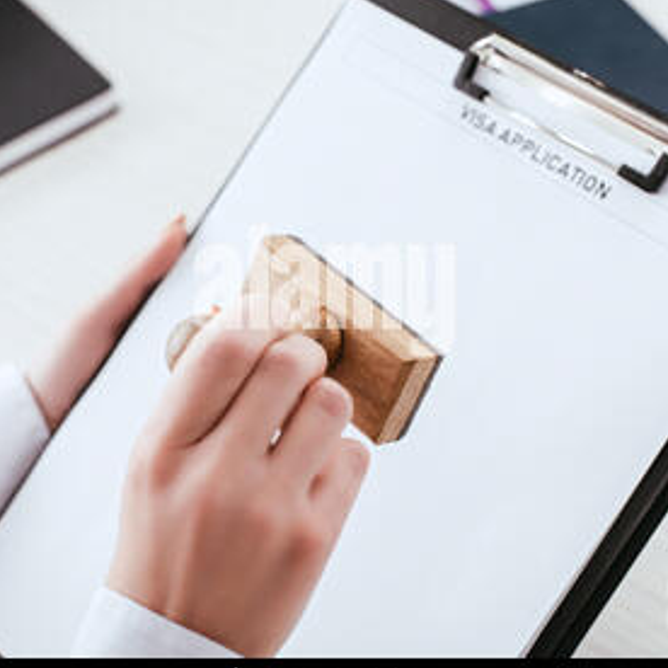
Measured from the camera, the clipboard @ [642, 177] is 57.4cm away.
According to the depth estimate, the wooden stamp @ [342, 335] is 60.6cm from the camera.
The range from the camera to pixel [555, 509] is 57.9cm.
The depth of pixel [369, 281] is 63.1cm.
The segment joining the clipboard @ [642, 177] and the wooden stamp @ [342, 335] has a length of 12.2cm.
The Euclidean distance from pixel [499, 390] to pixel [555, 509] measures 4.9cm.
